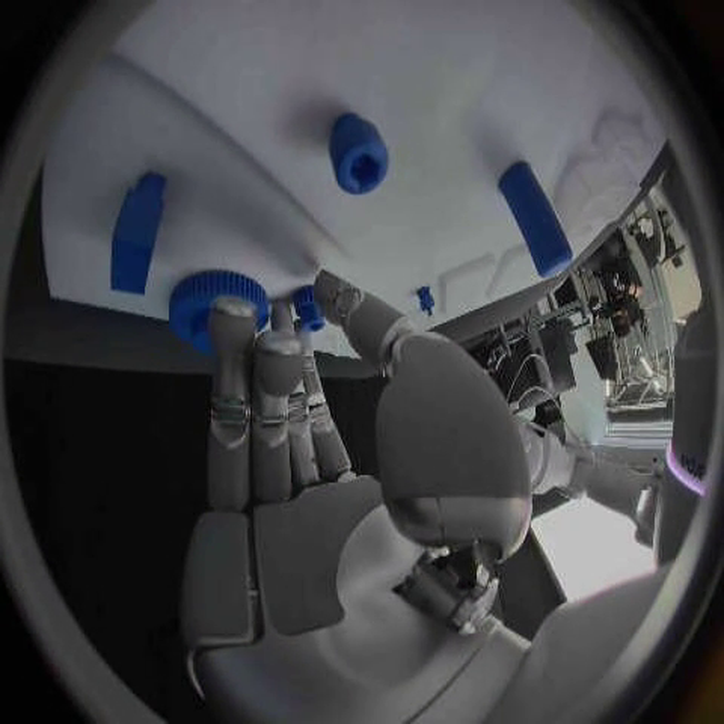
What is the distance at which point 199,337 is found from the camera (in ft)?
0.30

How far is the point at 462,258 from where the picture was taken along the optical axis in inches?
5.33

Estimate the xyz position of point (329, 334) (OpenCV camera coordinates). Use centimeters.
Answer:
(-2.8, -2.3, 21.4)

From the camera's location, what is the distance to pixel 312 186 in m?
0.06

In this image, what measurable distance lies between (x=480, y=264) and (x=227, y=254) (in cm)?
17.7

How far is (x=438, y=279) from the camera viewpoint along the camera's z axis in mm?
162

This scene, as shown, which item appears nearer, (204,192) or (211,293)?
(204,192)

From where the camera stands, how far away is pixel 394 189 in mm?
65

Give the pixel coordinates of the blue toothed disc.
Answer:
(210,303)

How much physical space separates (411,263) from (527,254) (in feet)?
0.42

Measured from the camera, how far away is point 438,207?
0.08 m

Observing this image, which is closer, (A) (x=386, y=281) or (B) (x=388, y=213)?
(B) (x=388, y=213)

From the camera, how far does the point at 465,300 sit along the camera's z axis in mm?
222

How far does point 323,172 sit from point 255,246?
0.05 metres

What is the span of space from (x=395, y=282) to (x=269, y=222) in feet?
0.34

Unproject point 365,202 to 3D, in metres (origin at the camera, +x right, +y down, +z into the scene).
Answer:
(0.004, -0.048, 0.068)

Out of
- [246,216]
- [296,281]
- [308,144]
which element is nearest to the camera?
[308,144]

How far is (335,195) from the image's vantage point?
0.06 metres
